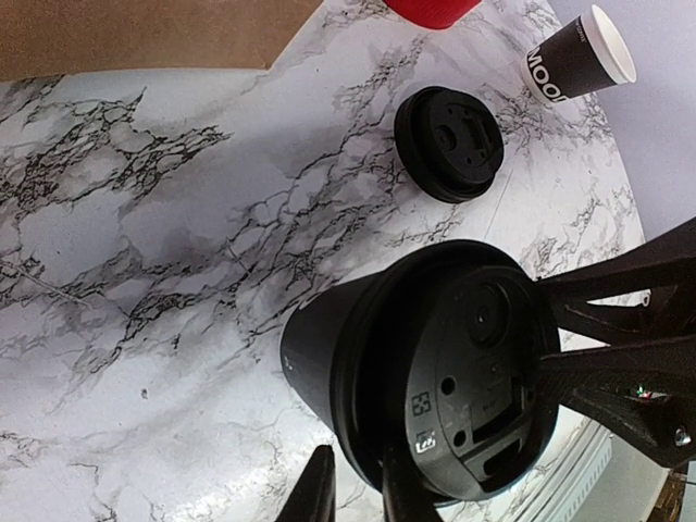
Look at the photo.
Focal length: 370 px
[request] Depth-wise, which is further back, the point at (x=346, y=425) or the point at (x=526, y=120)?
[reply] The point at (x=526, y=120) is further.
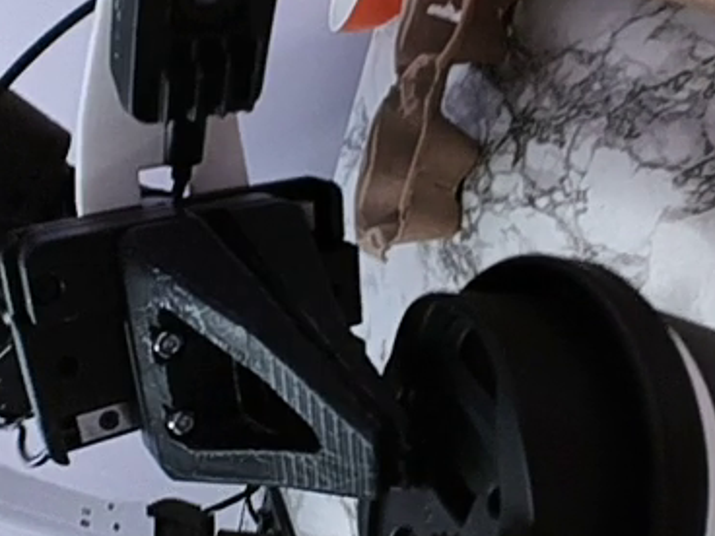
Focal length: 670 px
[request] Depth-wise, which is further back, the point at (x=490, y=342) or the point at (x=321, y=10)?
[reply] The point at (x=321, y=10) is further.
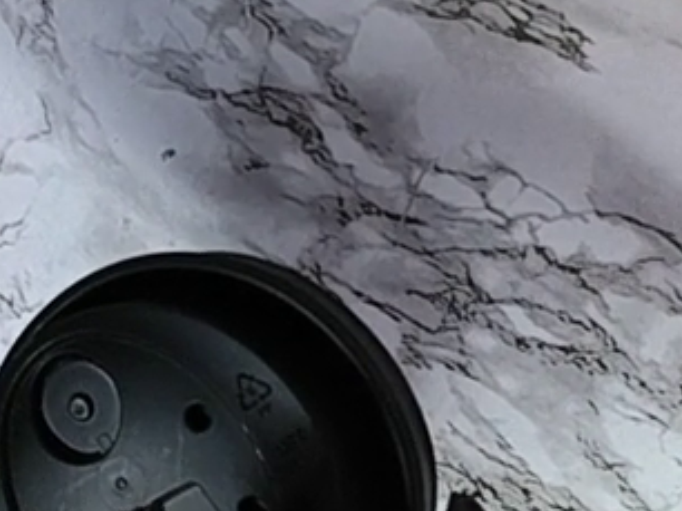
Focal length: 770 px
[request] Depth-wise, which is further back, the point at (x=591, y=108) or the point at (x=134, y=398)?
[reply] The point at (x=591, y=108) is further.
